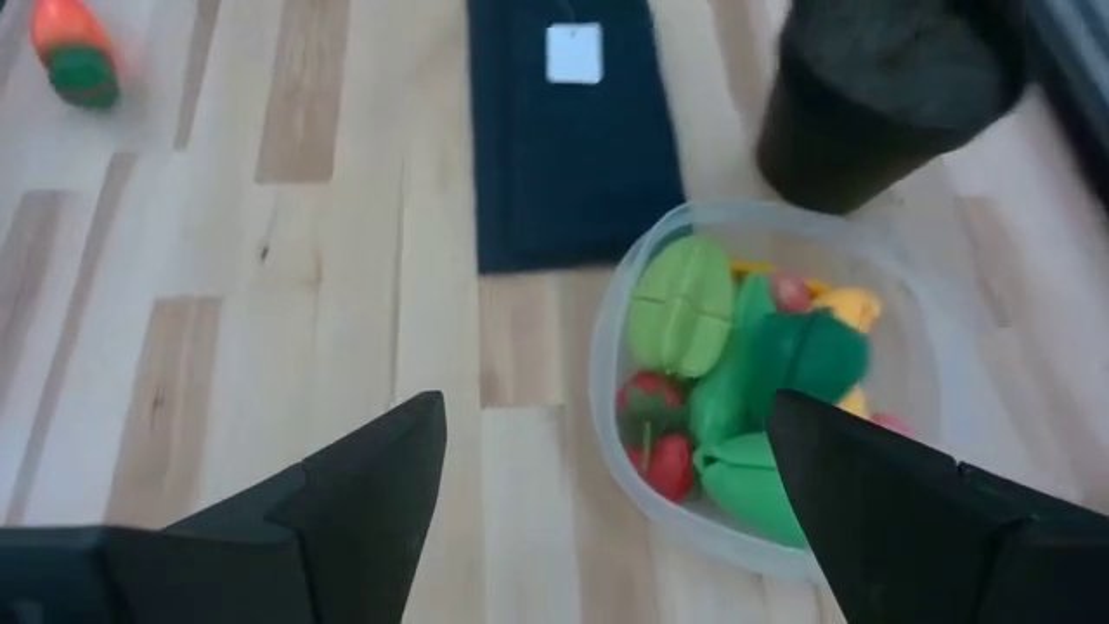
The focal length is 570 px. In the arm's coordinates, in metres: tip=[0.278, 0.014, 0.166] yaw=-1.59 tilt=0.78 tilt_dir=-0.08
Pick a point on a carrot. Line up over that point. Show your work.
Carrot: pixel (78, 49)
Spot straight below the gripper: (556, 504)
Offset right in the image ≈ -0.287 m
Offset up in the image ≈ 0.249 m
Image right, in the arm's axes = (cos(yaw), sin(yaw)) = (cos(-1.59), sin(-1.59)) = (-0.019, -1.000)
Image up, in the arm's axes = (-sin(yaw), cos(yaw)) = (1.000, -0.019)
Move = offset right × image right + offset up × image up = -0.287 × (-0.019, -1.000) + 0.249 × (1.000, -0.019) = (0.254, 0.282) m
Target = tip + move = (0.278, 0.014) + (0.254, 0.282) = (0.532, 0.296) m
Distance to move = √(0.254² + 0.282²) = 0.380 m
Already lined up (within 0.02 m)? 0.380 ≥ 0.02, so no
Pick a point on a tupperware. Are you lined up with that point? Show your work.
Tupperware: pixel (695, 219)
Spot straight below the gripper: (556, 504)
Offset right in the image ≈ 0.070 m
Offset up in the image ≈ 0.141 m
Image right, in the arm's axes = (cos(yaw), sin(yaw)) = (cos(-1.59), sin(-1.59)) = (-0.019, -1.000)
Image up, in the arm's axes = (-sin(yaw), cos(yaw)) = (1.000, -0.019)
Move = offset right × image right + offset up × image up = 0.070 × (-0.019, -1.000) + 0.141 × (1.000, -0.019) = (0.140, -0.073) m
Target = tip + move = (0.278, 0.014) + (0.140, -0.073) = (0.418, -0.059) m
Distance to move = √(0.140² + (-0.073)²) = 0.158 m
Lined up (within 0.02 m)? 0.158 ≥ 0.02, so no
